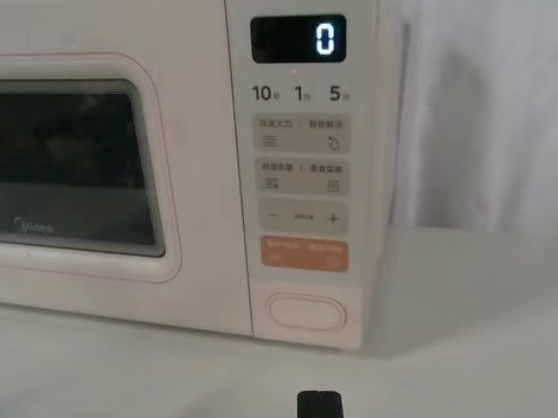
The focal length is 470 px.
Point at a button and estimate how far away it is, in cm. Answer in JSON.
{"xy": [294, 310], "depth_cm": 32.8}
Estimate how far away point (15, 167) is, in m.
0.338
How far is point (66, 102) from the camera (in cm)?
30.3
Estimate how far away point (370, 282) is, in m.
0.337
